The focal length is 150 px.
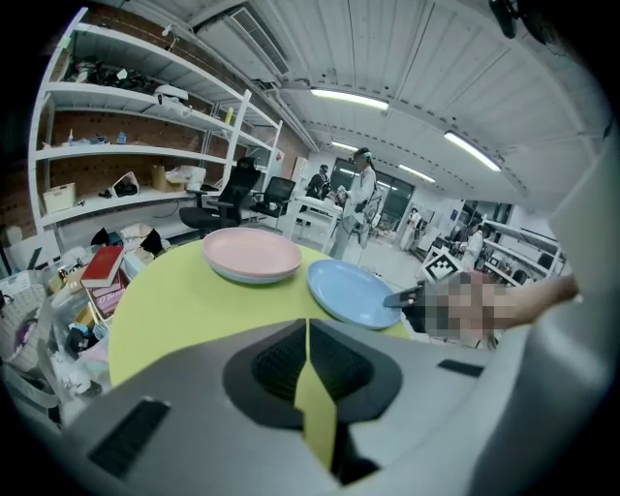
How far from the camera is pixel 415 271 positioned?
116.77 inches

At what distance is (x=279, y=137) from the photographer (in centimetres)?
323.2

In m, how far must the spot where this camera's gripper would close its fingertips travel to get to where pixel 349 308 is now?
0.225

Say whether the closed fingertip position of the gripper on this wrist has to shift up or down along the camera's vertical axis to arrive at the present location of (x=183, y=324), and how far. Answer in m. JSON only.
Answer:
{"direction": "down", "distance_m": 0.057}

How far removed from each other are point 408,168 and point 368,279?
490.2 cm

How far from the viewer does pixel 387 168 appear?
451.0 centimetres

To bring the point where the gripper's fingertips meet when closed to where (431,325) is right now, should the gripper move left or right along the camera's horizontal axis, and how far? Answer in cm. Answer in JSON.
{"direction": "right", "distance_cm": 21.8}

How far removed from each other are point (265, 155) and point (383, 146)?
318.8 centimetres

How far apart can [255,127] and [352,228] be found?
105.16 inches

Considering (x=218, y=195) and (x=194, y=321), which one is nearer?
(x=194, y=321)

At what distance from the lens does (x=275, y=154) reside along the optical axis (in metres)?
2.475

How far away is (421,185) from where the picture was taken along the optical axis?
4341mm

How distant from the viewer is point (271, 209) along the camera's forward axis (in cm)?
223.7

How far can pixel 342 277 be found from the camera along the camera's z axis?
0.414 m

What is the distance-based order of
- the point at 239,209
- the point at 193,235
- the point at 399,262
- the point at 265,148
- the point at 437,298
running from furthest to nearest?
the point at 399,262
the point at 265,148
the point at 193,235
the point at 239,209
the point at 437,298

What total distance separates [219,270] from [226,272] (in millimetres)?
20

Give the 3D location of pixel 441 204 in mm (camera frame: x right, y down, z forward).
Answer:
(4986, -1608, 4239)

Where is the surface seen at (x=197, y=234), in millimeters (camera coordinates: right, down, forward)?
(-1444, -167, 1636)

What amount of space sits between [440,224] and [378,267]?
4.322 metres

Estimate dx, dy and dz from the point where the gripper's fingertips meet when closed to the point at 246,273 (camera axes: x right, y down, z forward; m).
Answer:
(-0.120, -0.006, 0.143)

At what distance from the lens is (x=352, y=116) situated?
2.610 metres

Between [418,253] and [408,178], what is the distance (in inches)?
107.53

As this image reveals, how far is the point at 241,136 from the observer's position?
1.565 m

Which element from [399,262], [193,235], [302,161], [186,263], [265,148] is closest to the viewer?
[186,263]

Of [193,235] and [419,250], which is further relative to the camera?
[419,250]

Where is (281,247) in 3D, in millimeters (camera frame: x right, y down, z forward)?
(-82, -1, 444)

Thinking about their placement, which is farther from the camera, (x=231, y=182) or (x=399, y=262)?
(x=399, y=262)
